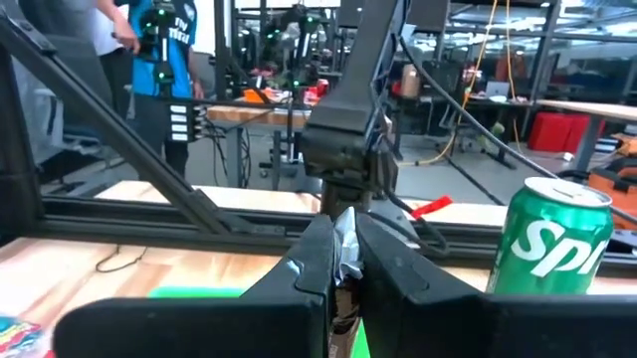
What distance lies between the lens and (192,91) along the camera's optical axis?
4.982 feet

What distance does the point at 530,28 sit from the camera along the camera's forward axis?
4.082 meters

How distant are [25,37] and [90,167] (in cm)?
281.9

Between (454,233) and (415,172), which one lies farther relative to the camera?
(415,172)

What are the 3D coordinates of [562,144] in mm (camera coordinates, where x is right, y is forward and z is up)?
(3146, 4091, 400)

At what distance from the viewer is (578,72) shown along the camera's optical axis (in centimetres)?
409.3

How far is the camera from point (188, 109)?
145.3cm

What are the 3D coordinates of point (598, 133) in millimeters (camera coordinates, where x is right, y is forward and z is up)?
(2400, 2723, 359)

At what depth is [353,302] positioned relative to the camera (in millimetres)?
90

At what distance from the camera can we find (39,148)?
2146 millimetres

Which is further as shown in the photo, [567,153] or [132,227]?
[567,153]

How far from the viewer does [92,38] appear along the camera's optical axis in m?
2.684

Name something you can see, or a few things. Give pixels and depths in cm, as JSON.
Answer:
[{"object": "crumpled silver-wrapped candy", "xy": [346, 248], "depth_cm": 9.1}]

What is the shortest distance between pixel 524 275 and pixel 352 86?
220 millimetres

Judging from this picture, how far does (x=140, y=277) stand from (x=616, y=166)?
9.837 feet

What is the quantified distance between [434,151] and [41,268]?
13.009ft

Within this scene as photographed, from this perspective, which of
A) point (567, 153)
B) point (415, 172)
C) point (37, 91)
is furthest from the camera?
point (567, 153)

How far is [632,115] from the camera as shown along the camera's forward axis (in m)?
2.113
